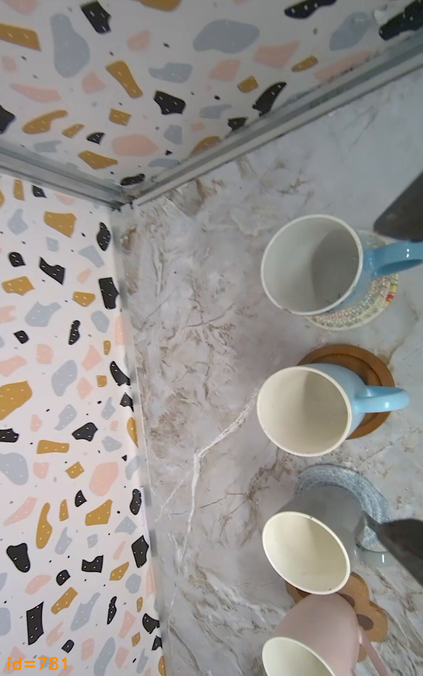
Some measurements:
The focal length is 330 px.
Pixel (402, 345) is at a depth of 344 millimeters.
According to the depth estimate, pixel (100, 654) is 496 millimeters from the camera.
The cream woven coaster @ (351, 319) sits 365 millimeters from the camera.
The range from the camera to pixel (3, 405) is 453 millimeters.
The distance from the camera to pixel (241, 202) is 449 millimeters.
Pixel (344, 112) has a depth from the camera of 378 millimeters.
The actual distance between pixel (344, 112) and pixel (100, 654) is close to 849 millimeters.
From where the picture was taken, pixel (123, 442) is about 591 millimeters away.
